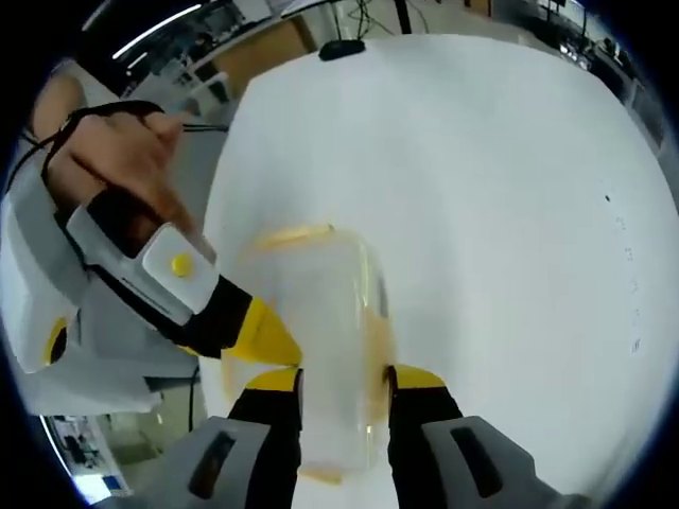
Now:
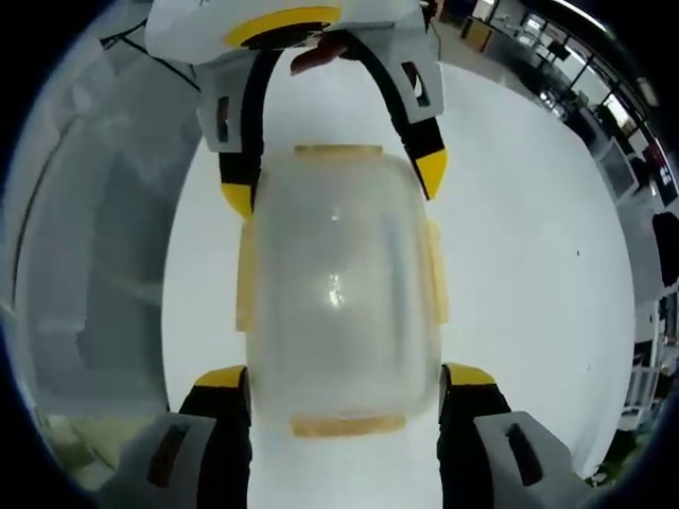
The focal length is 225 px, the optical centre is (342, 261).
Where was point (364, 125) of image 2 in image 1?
[341, 117]
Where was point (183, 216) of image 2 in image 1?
[210, 224]
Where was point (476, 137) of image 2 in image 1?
[460, 95]
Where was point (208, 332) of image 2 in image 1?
hidden
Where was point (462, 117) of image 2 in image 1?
[443, 80]
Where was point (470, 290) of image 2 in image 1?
[452, 249]
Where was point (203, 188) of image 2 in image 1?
[222, 200]
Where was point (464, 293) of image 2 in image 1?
[444, 253]
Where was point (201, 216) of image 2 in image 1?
[221, 222]
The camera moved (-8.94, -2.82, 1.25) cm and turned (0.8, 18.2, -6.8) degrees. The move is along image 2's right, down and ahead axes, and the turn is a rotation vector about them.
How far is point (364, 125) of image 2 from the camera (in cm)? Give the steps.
Match in image 1: (341, 117)
Lens distortion: too large to triangulate
Depth by eye ≈ 24.5 cm
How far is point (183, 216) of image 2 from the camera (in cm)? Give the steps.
Match in image 1: (210, 224)
Lens distortion: too large to triangulate
Depth by eye ≈ 20.0 cm
